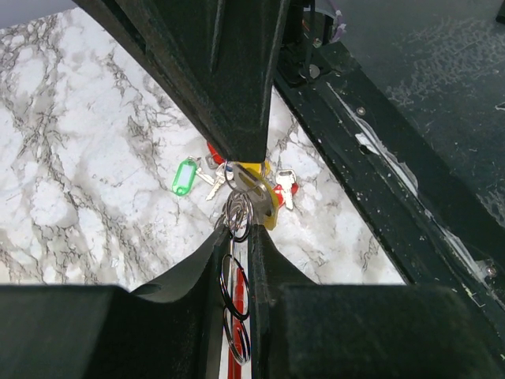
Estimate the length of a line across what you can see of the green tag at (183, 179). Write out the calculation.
Physical size ≈ 5.1 cm
Endpoints: (178, 195), (191, 158)
Size in pixels = √((191 − 178)² + (195 − 158)²) = 39 px
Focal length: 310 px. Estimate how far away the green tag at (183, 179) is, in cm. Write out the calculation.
Depth = focal length × physical size ÷ size in pixels = 310 × 5.1 ÷ 39 = 40.5 cm
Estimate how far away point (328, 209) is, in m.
0.360
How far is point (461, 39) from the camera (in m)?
0.478
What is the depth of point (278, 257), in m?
0.101
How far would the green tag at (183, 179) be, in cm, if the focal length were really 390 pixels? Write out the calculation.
Depth = focal length × physical size ÷ size in pixels = 390 × 5.1 ÷ 39 = 51.0 cm
